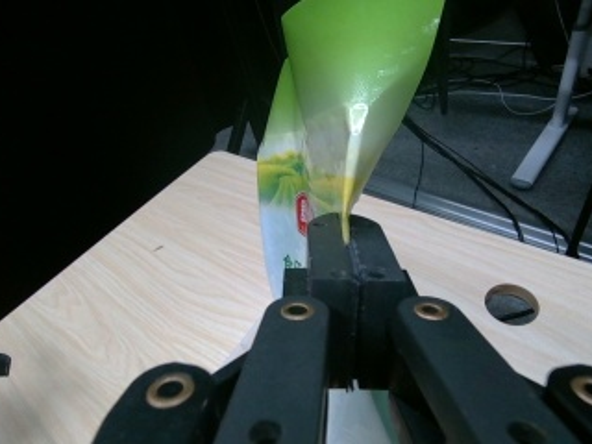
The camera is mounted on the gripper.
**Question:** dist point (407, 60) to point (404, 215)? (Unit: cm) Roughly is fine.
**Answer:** Close to 44 centimetres.

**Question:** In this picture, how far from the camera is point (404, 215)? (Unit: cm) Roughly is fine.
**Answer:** 52 centimetres from the camera.

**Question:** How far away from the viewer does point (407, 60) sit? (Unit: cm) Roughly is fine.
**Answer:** About 10 centimetres.

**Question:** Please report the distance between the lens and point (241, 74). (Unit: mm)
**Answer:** Depth: 1528 millimetres.

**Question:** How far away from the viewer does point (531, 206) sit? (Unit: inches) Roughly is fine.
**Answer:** It's about 50 inches away.

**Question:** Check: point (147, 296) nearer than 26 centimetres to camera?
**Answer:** Nope.

